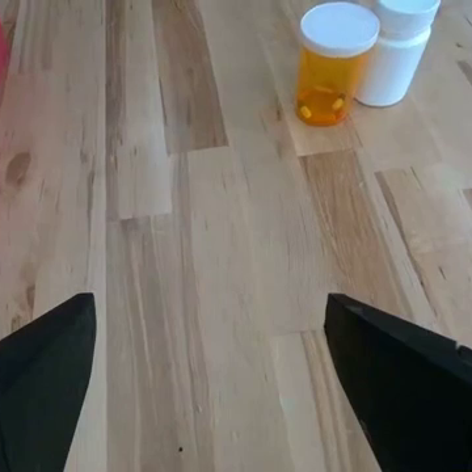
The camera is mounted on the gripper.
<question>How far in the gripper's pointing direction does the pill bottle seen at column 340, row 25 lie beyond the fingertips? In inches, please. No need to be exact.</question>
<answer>7 inches</answer>
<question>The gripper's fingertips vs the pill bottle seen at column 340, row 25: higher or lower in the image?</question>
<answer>Lower</answer>
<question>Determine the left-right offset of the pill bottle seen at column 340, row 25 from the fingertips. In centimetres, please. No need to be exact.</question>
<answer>Right 9 centimetres</answer>
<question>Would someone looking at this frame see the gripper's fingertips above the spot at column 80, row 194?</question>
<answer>No</answer>
